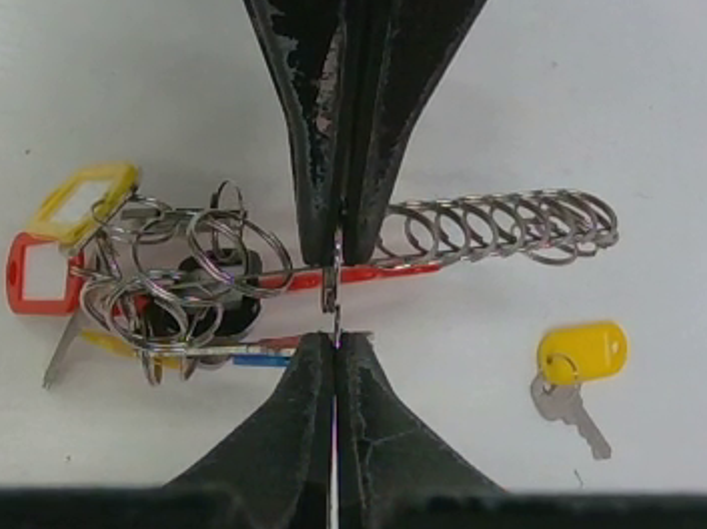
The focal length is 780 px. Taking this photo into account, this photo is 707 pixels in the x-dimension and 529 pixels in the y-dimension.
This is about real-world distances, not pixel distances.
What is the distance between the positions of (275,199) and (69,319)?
0.074m

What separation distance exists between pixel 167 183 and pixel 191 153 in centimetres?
1.2

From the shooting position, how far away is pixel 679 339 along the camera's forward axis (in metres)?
0.348

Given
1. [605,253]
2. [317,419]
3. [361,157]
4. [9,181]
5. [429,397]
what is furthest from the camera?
[605,253]

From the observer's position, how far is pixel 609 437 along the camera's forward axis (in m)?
0.326

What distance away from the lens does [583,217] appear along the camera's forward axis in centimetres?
21.9

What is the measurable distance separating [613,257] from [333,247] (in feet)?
0.692

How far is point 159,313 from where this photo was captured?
0.570 ft

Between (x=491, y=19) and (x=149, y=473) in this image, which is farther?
(x=491, y=19)

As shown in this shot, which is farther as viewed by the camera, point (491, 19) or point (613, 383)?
point (613, 383)

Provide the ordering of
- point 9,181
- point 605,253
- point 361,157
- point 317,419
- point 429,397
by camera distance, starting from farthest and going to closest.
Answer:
point 605,253
point 429,397
point 9,181
point 361,157
point 317,419

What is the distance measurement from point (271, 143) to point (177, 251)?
0.085 metres

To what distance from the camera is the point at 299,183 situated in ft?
0.458

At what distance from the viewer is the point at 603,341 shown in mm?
319

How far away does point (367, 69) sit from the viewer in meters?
0.119

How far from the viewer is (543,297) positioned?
1.016 ft

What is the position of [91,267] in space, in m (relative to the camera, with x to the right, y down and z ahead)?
(-0.060, 0.001, 0.178)

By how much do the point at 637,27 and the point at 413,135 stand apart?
12.9cm

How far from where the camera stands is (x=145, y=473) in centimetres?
23.3

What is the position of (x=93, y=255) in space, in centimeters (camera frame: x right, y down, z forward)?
(-6.0, -0.2, 17.9)

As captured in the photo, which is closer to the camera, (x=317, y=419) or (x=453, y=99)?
(x=317, y=419)

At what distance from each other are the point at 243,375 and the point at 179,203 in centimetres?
5.8

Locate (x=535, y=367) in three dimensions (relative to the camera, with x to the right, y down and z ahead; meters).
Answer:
(0.071, 0.040, 0.308)
